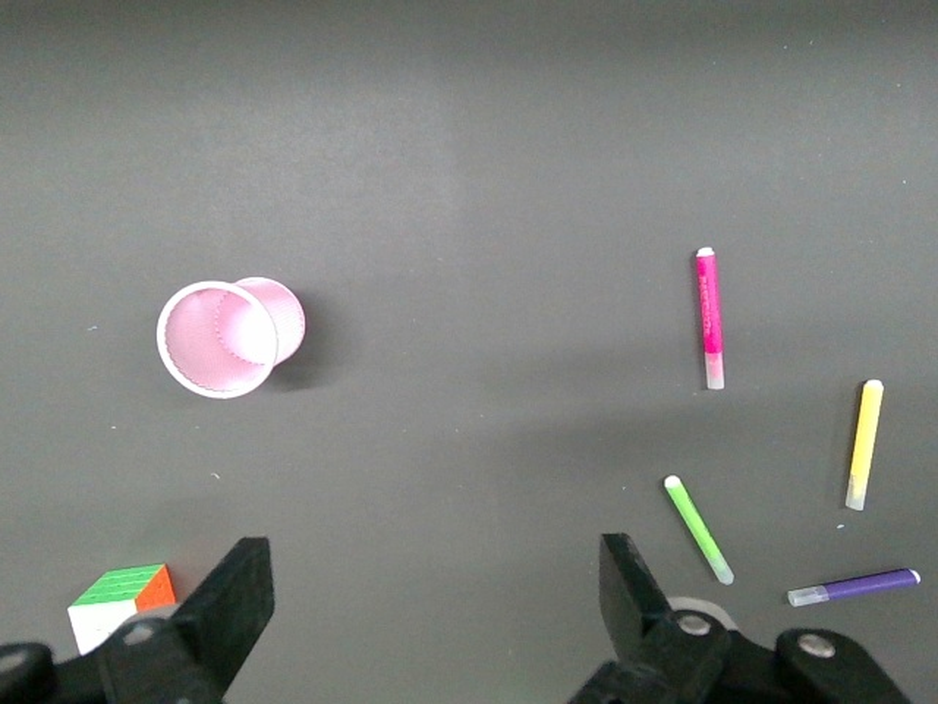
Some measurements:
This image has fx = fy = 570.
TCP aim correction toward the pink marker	225 millimeters to the right; 103 millimeters up
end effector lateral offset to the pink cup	214 millimeters to the left
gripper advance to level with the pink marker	364 millimeters
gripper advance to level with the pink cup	349 millimeters
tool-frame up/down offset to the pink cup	54 millimeters up
